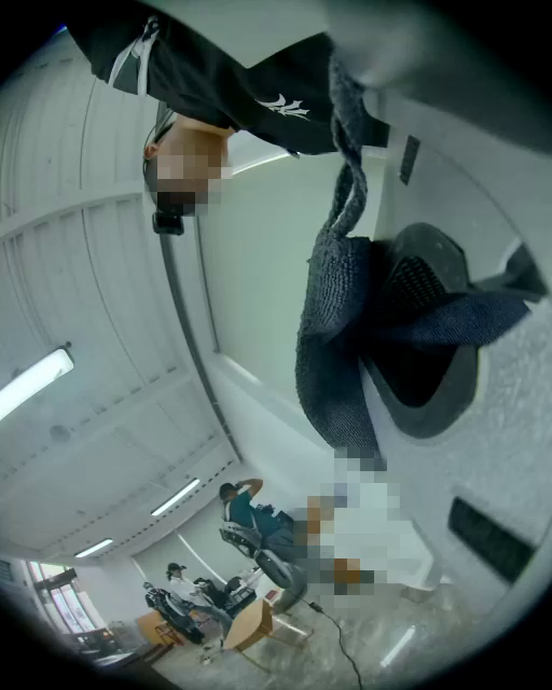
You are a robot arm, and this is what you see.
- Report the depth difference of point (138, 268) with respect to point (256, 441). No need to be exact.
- About -858 millimeters
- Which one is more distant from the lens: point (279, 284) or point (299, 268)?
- Point (279, 284)
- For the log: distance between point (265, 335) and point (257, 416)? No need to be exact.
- About 877 millimeters
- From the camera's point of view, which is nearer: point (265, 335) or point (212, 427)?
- Point (265, 335)
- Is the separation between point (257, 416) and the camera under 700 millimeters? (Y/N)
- N
